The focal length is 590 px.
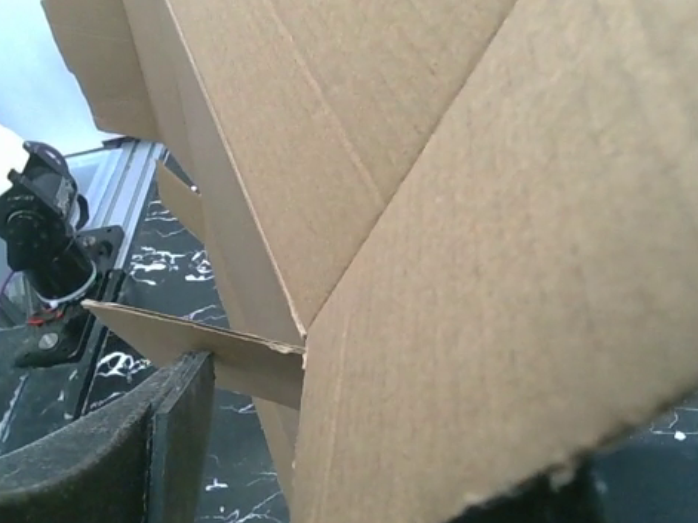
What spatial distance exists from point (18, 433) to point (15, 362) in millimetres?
88

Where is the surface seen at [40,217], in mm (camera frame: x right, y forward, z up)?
(-276, 502, 40)

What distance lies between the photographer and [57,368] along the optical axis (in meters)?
0.52

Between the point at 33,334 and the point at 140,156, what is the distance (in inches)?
12.79

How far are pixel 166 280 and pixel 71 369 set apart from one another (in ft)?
0.42

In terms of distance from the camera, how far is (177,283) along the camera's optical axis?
0.58m

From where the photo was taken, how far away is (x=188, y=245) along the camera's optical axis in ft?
2.04

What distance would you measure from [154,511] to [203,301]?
481 millimetres

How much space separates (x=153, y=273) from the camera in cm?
59.9

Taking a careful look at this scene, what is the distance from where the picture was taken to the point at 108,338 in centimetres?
53.6

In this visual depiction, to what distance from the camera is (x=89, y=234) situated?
65.9 cm

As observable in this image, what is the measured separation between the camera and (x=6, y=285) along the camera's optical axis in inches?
24.43

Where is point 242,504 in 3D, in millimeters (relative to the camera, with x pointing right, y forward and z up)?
(-75, 393, -170)

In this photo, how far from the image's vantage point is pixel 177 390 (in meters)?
0.11

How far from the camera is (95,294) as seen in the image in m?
0.58

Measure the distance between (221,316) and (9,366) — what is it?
0.705 ft

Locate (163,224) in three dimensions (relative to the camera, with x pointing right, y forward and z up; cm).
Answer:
(-21.4, 66.1, 4.3)
